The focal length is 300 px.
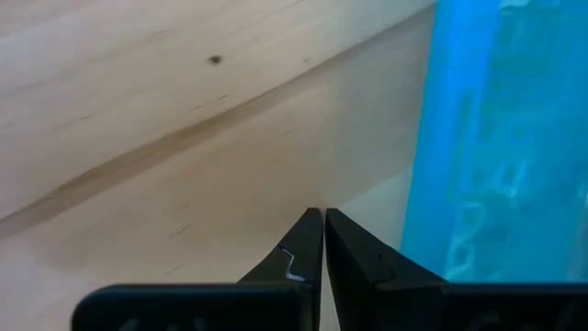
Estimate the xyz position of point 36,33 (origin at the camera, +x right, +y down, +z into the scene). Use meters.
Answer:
(-0.064, -0.033, 0.072)

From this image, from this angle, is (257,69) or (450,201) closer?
(257,69)

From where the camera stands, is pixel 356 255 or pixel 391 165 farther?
pixel 391 165

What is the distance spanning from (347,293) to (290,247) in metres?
0.02

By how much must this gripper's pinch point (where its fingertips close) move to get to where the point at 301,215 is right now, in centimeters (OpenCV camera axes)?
(-0.8, -0.2, -0.6)

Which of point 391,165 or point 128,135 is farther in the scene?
point 391,165

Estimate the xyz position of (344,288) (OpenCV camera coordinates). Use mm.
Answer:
(12, 32, 78)

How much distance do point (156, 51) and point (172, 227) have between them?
5.2 centimetres

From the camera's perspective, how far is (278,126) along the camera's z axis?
0.309 feet

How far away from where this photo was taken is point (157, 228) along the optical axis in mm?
91

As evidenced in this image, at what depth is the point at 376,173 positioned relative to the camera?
0.11 metres

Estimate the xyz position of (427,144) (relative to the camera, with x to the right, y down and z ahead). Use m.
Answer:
(0.049, -0.009, 0.110)

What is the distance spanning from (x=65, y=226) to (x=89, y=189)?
0.042 feet

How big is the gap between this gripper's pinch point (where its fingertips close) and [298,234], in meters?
0.03

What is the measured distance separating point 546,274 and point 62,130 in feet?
0.63

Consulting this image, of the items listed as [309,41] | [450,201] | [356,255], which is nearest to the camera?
[356,255]

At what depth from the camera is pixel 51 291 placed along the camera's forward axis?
87mm

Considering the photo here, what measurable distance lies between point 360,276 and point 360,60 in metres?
0.07

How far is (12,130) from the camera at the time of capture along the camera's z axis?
7.5 centimetres

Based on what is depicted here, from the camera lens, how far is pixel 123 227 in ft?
0.29

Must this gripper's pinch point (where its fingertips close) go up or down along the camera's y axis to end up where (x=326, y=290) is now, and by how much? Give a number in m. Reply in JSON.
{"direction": "down", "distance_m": 0.027}

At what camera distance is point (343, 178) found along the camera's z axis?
4.13 inches

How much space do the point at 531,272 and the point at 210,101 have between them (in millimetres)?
151

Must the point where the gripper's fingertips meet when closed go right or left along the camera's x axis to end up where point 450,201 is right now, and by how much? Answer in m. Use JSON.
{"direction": "right", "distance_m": 0.050}

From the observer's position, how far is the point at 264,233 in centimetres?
10.1

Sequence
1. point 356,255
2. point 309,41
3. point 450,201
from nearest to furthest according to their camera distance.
point 356,255
point 309,41
point 450,201

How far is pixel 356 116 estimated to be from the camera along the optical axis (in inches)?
3.97
